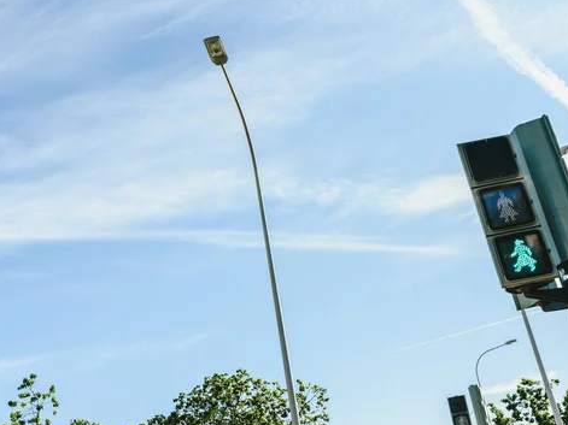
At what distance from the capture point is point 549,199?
5338 millimetres

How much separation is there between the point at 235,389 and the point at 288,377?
32.9m

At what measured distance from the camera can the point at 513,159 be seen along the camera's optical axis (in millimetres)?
5059

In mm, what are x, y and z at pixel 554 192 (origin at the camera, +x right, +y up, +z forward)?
(2237, 170, 5345)

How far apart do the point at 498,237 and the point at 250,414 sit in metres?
41.4

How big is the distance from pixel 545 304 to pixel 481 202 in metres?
1.22

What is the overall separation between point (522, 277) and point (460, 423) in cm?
1014

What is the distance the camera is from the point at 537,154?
5419 mm

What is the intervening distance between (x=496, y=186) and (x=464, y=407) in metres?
10.2

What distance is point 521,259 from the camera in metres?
4.67

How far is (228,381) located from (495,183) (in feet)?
139

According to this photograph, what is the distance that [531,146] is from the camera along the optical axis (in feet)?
17.8

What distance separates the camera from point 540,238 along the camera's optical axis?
470cm

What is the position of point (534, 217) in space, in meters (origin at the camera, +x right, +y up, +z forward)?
(1.85, -0.04, 4.77)

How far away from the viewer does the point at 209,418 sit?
43940 mm

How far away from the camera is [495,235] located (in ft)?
15.5

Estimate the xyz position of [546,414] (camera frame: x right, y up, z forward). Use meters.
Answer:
(20.29, -15.64, 49.75)

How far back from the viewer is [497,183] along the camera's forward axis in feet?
16.2
